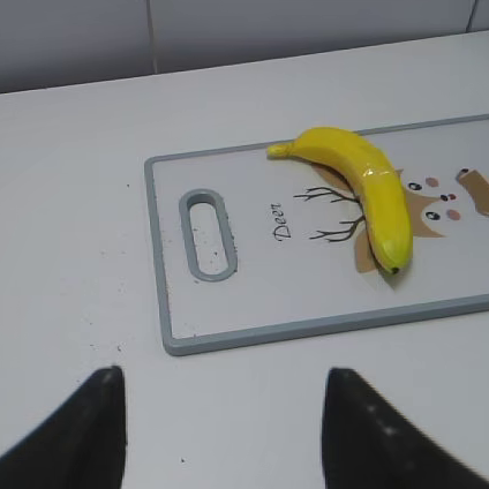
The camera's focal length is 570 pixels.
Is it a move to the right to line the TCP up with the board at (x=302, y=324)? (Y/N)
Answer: Y
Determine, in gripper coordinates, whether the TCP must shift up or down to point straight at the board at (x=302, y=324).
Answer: Down.
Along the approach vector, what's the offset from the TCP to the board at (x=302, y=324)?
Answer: Approximately 27.4 cm.
